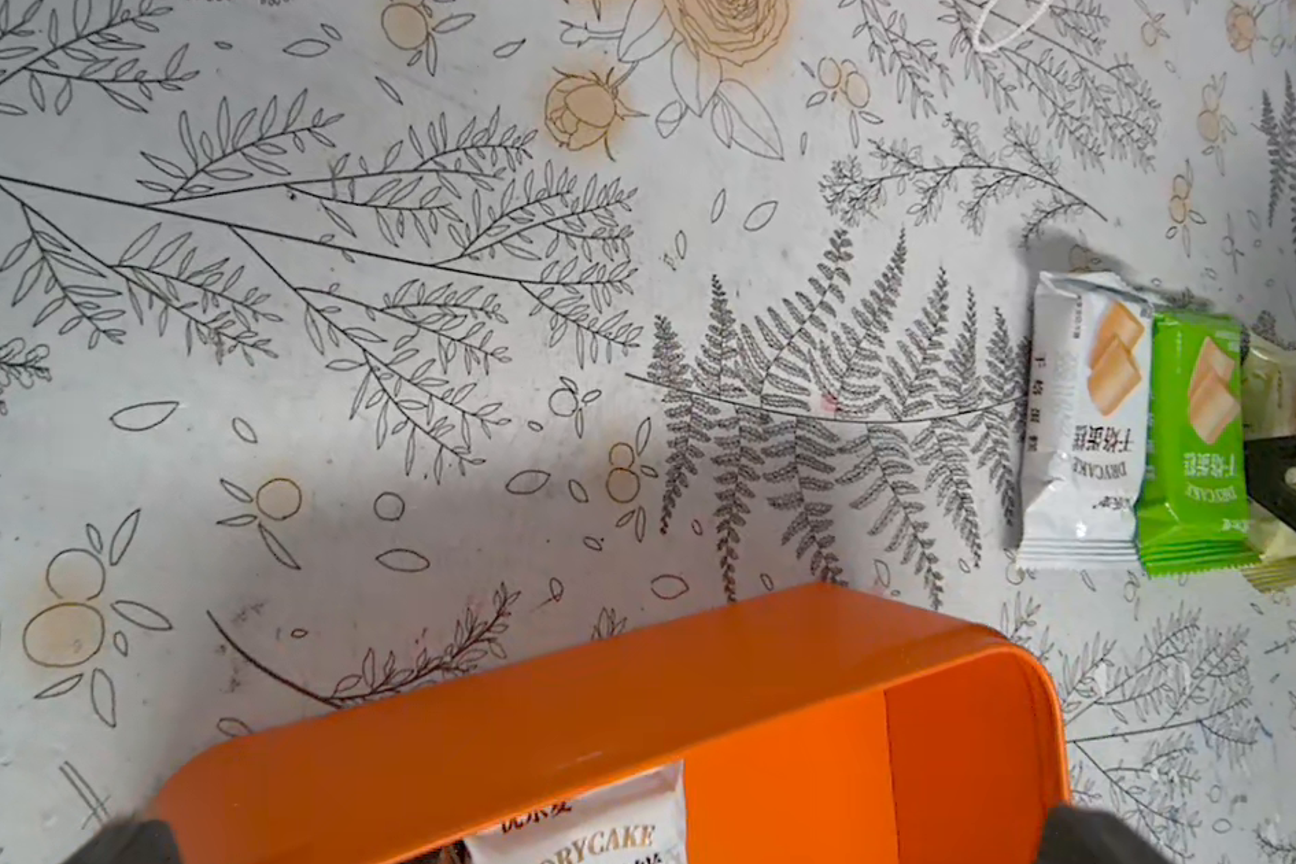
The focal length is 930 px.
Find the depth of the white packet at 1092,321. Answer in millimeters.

277 mm

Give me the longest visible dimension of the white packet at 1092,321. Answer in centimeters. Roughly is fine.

8 cm

